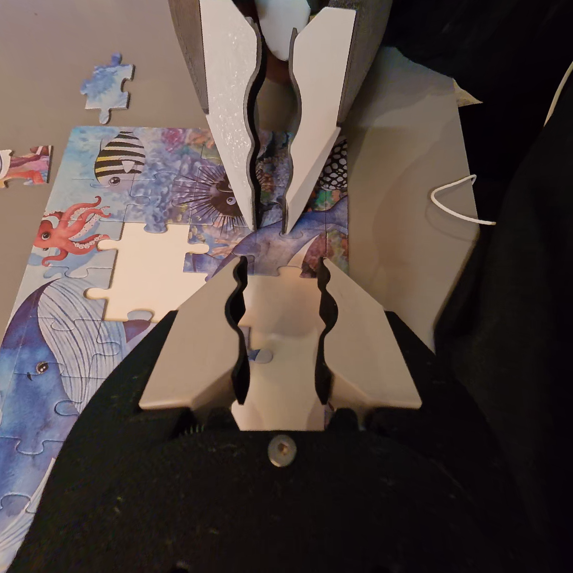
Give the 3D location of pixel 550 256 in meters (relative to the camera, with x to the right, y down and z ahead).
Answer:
(0.133, -0.015, 0.121)

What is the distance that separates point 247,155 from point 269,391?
132mm

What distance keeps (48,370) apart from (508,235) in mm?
284

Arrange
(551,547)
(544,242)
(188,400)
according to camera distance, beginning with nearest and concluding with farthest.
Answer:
(188,400)
(551,547)
(544,242)

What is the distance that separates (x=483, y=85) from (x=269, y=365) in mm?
272

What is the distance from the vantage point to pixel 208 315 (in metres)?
0.091

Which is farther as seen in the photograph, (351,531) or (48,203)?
(48,203)

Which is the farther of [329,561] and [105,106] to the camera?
[105,106]

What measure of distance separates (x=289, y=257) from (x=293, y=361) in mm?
67

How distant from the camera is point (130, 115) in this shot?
0.195m

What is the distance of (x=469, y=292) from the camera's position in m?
0.145

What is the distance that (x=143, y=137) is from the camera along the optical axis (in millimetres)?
187

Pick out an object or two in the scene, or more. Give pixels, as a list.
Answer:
- thin white cord (433, 198)

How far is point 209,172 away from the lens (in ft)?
0.584

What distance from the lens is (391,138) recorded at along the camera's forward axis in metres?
0.184

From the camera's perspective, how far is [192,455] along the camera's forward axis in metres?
0.049

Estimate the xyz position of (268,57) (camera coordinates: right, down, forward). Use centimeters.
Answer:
(-1.1, -14.0, 14.7)

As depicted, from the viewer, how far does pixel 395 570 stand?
1.44 inches
